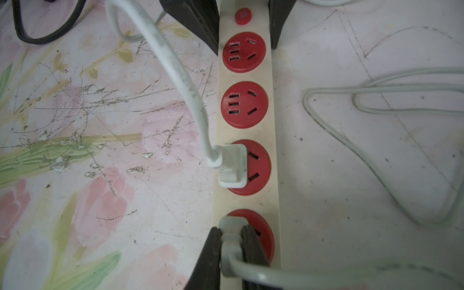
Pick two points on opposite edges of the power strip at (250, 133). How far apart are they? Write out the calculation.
True size ≈ 4.4 cm
Edge pixels: (216, 135), (275, 133)
Size in pixels = sqrt((275 - 216)^2 + (135 - 133)^2) = 59 px
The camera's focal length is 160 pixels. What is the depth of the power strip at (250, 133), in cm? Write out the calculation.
Depth = focal length * true size / size in pixels = 160 * 4.4 / 59 = 11.9 cm
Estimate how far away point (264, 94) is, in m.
0.12
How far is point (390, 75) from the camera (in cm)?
13.8
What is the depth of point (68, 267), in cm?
15.8
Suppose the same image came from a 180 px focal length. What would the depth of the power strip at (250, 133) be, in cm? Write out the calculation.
Depth = focal length * true size / size in pixels = 180 * 4.4 / 59 = 13.4 cm
